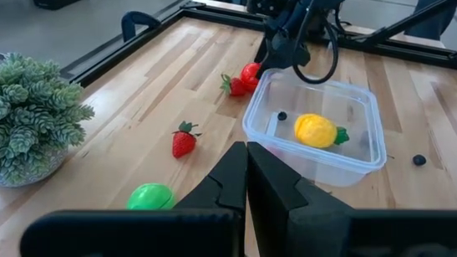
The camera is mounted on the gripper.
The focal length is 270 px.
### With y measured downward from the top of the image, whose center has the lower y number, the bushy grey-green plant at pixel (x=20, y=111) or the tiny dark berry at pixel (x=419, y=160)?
The bushy grey-green plant.

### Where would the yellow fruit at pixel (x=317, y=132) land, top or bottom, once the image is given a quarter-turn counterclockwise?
Top.

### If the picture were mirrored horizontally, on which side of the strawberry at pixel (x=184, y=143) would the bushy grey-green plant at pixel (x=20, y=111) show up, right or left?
Right.

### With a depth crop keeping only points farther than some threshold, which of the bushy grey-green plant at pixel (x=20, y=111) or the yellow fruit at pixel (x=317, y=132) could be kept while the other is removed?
The yellow fruit.

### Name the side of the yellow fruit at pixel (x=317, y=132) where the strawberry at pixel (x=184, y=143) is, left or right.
Left.

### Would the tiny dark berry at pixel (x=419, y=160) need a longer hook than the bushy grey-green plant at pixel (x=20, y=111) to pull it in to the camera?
Yes.

